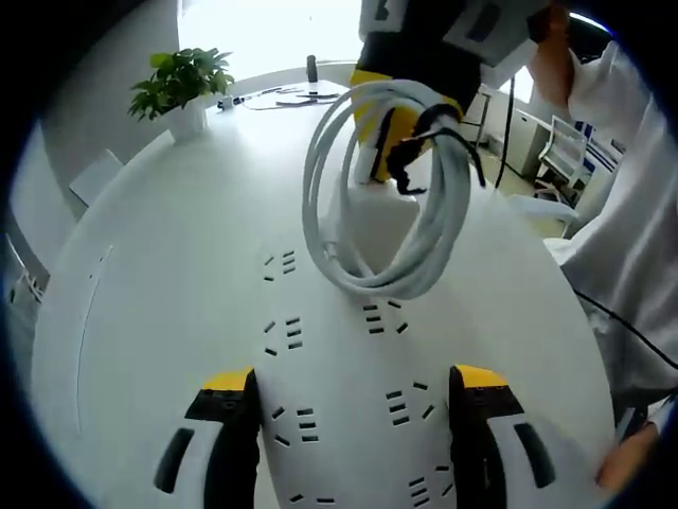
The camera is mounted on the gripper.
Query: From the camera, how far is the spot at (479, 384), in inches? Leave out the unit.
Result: 2.9
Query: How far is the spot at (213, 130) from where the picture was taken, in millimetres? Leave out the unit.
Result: 481
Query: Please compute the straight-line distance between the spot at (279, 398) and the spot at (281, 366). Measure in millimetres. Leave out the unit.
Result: 16
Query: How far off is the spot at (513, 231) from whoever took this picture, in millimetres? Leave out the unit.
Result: 193
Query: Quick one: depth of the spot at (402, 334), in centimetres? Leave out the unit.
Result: 10.9
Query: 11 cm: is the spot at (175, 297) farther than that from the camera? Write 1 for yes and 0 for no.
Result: 1
